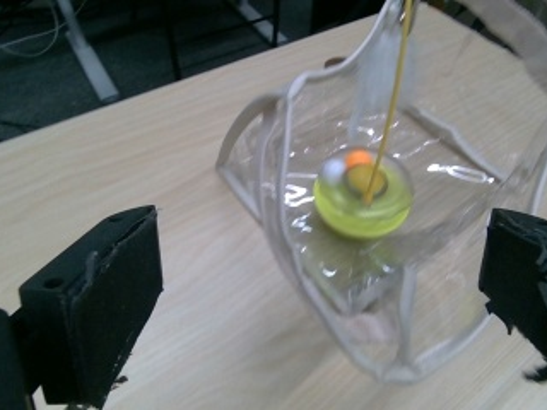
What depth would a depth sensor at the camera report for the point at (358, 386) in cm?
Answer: 27.7
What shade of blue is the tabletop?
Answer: The tabletop isn't blue; it is a light wood colour.
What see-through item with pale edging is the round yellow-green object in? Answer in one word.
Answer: Bag
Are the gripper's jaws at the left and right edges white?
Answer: No, they are black.
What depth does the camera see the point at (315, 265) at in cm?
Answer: 33.0
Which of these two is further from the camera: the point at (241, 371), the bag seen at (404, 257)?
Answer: bag seen at (404, 257)
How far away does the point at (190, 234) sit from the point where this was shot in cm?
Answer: 34.9
